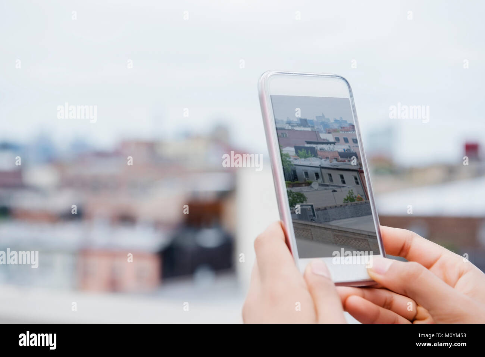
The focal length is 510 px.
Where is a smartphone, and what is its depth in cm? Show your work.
Location: (320, 172)
Endpoints: (294, 72), (350, 284)
Size in pixels = √((350 - 294)² + (284 - 72)²) = 219 px
True size ≈ 13.6 cm
Depth = focal length · true size / size in pixels = 510 · 13.6 / 219 = 31.7 cm
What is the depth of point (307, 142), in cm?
31.7
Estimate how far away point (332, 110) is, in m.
0.331
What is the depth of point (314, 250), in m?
0.297
